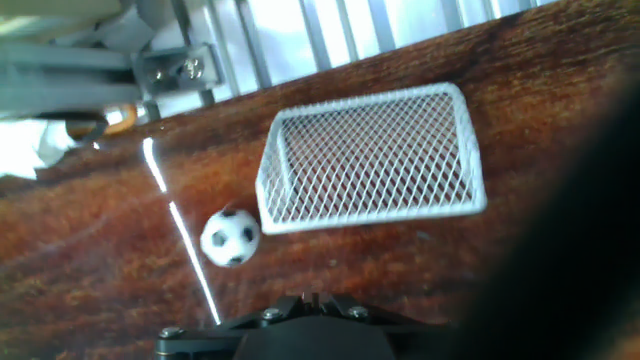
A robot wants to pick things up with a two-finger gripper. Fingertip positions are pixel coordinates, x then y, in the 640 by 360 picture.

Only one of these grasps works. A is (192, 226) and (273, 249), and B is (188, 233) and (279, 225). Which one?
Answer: A

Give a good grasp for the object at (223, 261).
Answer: [[202, 204], [263, 265]]

